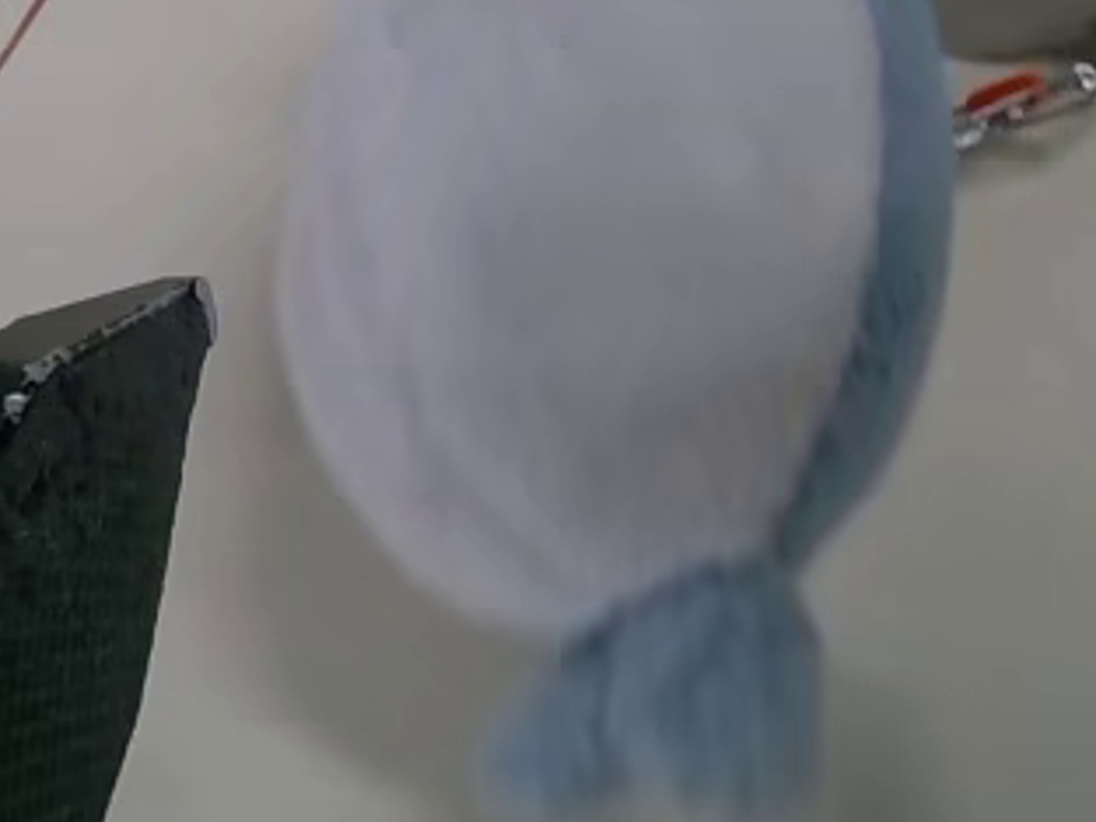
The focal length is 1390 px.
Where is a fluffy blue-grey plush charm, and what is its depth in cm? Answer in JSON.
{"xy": [618, 236], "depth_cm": 11.8}
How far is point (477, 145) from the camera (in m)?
0.12
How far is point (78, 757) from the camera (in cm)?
7.6
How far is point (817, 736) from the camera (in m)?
0.13
